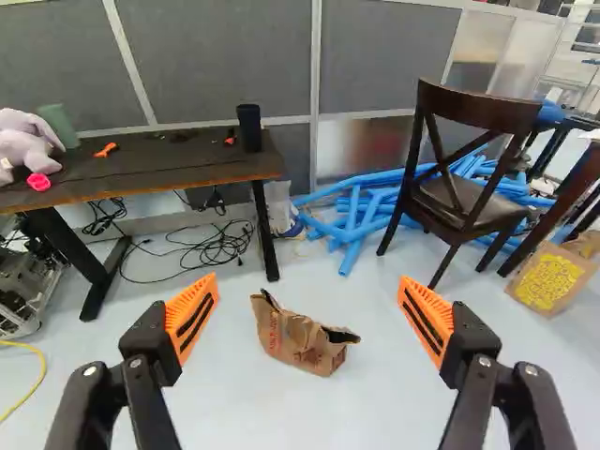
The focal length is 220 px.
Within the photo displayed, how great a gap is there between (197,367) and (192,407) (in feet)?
0.452

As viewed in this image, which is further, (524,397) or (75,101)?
(75,101)

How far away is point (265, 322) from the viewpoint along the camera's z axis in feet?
2.632

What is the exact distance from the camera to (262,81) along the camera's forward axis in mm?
1167

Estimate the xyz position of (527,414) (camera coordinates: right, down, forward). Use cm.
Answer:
(8.9, 7.4, 8.7)

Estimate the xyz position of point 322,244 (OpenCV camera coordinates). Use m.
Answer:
(0.084, 0.067, 1.442)

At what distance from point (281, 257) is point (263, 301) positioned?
614 millimetres

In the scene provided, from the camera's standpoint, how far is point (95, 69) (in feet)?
3.156

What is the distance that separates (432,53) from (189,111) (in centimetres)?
140.0

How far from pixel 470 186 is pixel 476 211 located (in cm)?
37.8

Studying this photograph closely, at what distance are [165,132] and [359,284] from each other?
126.9cm

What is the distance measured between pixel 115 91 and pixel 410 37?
153.0 centimetres

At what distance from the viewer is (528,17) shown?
1.202 m

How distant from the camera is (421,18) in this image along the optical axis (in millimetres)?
1150

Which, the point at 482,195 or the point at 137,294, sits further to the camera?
the point at 137,294

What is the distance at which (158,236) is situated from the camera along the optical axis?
4.874 feet

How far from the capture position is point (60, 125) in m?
0.876

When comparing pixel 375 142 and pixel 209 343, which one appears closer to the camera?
pixel 209 343

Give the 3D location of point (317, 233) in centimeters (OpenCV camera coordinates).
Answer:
(5.4, 0.1, 144.5)

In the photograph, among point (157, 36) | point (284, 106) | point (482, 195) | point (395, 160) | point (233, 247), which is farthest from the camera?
point (395, 160)

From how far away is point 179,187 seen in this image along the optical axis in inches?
28.93

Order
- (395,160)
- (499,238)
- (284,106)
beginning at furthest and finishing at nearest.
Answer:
(395,160)
(284,106)
(499,238)

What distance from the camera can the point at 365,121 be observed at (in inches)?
56.60
